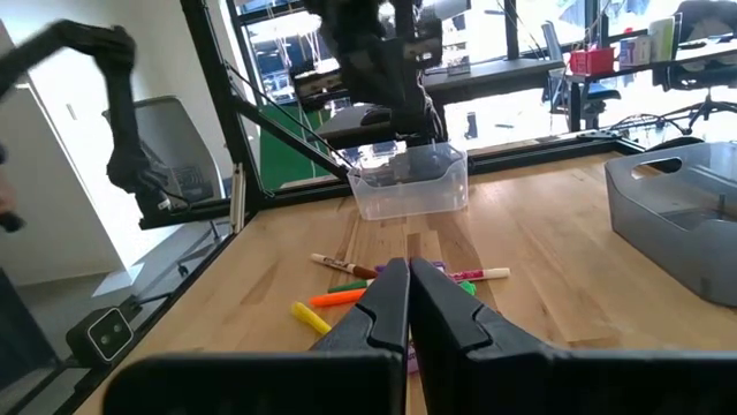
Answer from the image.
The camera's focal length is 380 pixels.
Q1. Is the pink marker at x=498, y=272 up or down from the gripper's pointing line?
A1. down

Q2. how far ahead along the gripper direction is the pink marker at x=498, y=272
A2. about 26.6 cm

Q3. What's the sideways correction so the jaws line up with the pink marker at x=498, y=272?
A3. right 12.4 cm

